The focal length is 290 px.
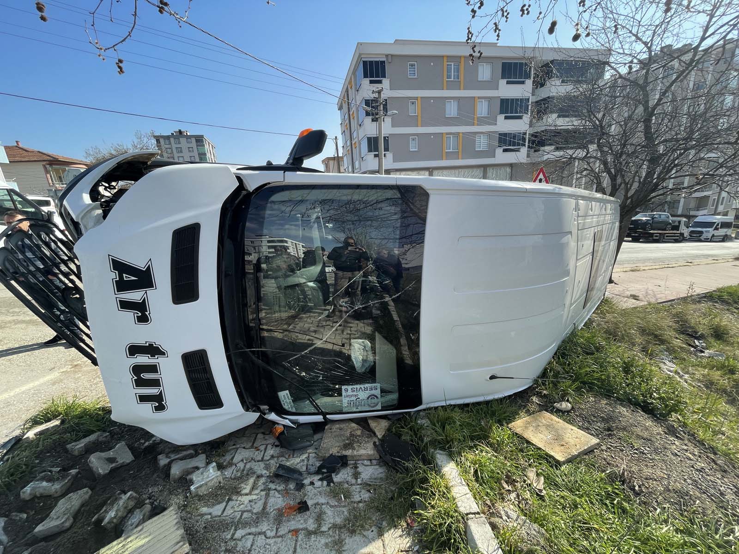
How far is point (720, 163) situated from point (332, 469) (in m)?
8.04

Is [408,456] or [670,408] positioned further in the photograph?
[670,408]

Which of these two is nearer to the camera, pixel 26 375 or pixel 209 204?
pixel 209 204

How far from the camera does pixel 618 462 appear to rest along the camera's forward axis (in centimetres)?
201

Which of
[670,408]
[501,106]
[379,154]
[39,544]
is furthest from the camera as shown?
[501,106]

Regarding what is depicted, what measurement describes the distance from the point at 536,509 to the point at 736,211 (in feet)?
196

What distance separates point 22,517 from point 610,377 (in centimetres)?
459

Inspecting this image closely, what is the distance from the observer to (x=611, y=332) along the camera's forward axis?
4.07m

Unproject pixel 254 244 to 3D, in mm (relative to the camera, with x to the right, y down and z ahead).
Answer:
(-716, -200, 1801)

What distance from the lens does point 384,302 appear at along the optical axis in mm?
2031

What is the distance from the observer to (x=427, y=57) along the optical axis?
22.0 meters

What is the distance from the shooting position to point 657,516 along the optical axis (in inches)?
65.4

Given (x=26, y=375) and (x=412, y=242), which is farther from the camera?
(x=26, y=375)

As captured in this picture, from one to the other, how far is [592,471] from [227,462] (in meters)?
2.47

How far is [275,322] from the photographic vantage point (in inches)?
75.9

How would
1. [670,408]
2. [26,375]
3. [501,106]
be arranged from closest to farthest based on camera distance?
1. [670,408]
2. [26,375]
3. [501,106]

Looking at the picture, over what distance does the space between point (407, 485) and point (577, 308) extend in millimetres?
2878

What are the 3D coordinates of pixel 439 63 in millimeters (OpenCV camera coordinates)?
(5367, -16385, 22219)

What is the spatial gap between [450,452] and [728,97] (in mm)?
8062

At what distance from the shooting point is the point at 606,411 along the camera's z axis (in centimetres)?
252

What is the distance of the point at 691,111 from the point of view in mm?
5160

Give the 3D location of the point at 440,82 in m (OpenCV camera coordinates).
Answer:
(5.54, -15.12, 22.50)

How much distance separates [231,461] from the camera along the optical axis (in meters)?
2.02
